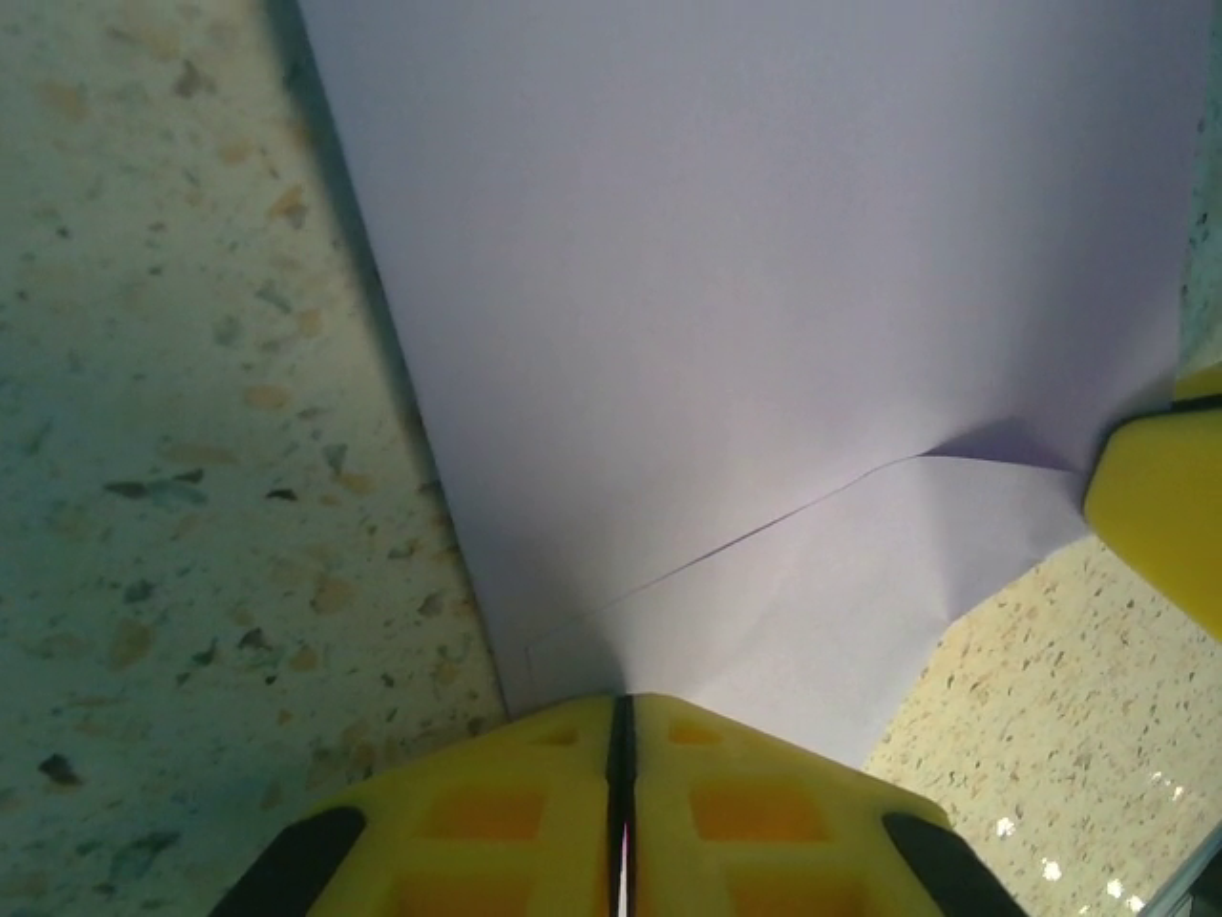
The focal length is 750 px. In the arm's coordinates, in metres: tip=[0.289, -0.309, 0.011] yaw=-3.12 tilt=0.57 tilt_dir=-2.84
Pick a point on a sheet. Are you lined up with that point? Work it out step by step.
Sheet: pixel (764, 287)
Spot straight below the gripper: (616, 726)
Error right in the picture ≈ 0.018 m
Error up in the picture ≈ 0.054 m
Picture right, in the arm's axes = (cos(yaw), sin(yaw)) = (cos(-3.12), sin(-3.12)) = (-1.000, -0.022)
Picture up, in the arm's axes = (-sin(yaw), cos(yaw)) = (0.022, -1.000)
Move = error right × picture right + error up × picture up = 0.018 × (-1.000, -0.022) + 0.054 × (0.022, -1.000) = (-0.017, -0.054) m
Goal = tip + move = (0.289, -0.309) + (-0.017, -0.054) = (0.272, -0.363) m
Length of the move = √((-0.017)² + (-0.054)²) = 0.057 m
Lined up (within 0.02 m)? 0.057 ≥ 0.02, so no
